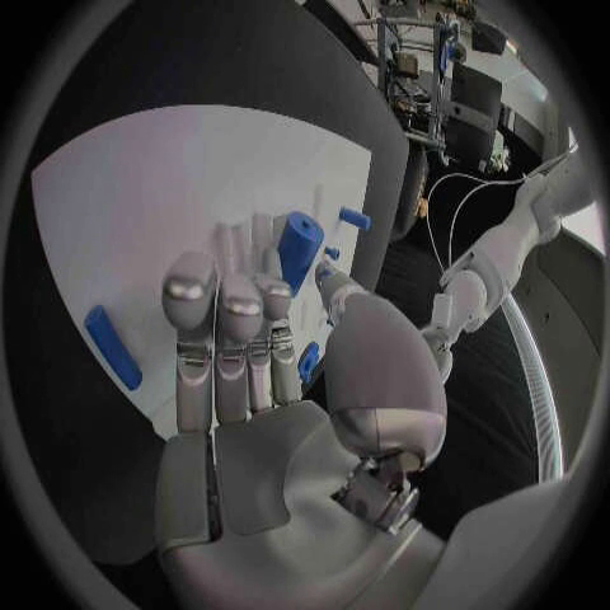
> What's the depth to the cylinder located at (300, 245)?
about 12.6 cm
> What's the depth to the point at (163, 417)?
about 12.1 cm
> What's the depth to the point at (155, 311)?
about 9.3 cm
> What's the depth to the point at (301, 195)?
about 15.7 cm
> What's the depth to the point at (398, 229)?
about 119.0 cm
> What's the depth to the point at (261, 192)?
about 12.4 cm
